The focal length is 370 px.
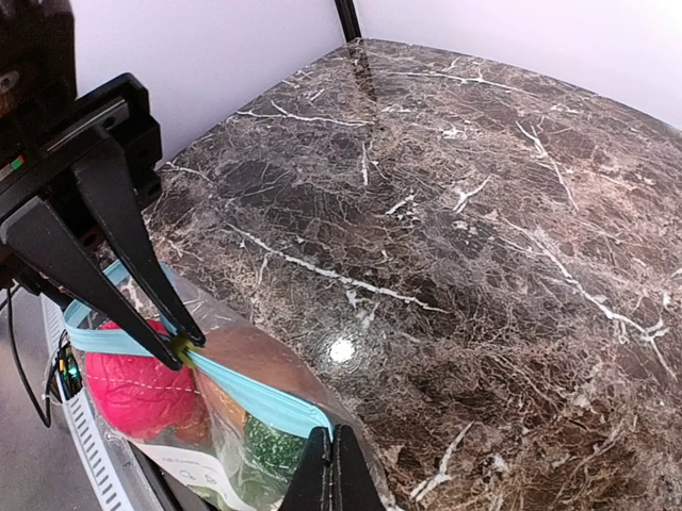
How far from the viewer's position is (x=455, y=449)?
0.752 ft

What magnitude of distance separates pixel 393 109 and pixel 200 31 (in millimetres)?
387

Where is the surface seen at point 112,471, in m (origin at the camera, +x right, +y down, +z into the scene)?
(-0.215, 0.211, 0.271)

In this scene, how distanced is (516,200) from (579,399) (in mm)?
212

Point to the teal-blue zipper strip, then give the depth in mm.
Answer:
[250,393], 107 mm

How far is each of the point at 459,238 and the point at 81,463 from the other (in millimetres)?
460

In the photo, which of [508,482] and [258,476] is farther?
[508,482]

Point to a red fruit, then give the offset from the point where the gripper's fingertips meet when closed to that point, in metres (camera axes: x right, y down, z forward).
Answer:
(133, 389), offset (-0.093, 0.010, 0.053)

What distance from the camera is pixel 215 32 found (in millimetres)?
574

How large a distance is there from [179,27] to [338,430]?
0.683 metres

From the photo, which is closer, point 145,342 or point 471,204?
point 145,342

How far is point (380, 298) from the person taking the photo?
1.061 ft

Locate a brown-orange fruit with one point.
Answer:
(261, 357)

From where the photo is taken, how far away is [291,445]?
10.2 centimetres

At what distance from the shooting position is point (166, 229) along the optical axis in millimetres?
471

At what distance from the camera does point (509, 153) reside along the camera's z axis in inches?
15.41

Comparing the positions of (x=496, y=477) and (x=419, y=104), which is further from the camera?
(x=419, y=104)

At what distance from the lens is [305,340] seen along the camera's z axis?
318 mm

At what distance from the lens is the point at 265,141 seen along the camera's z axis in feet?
1.762

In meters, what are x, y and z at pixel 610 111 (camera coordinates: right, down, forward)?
(0.408, -0.212, 0.397)
